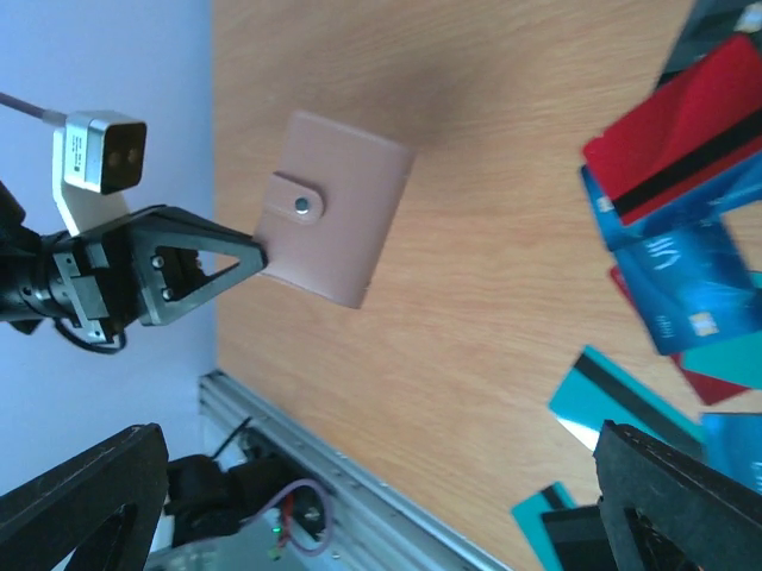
For someone behind the camera facing the same way, is the teal credit card at pixel (597, 393) on their left-hand side?
Answer: no
If someone viewed this photo upside down, would the red card at pixel (697, 127) look lower than the teal credit card at pixel (597, 393) to them?
Answer: yes
To slide the teal credit card at pixel (597, 393) away from the centre of the photo, which side of it should I push, left or right?
Answer: left
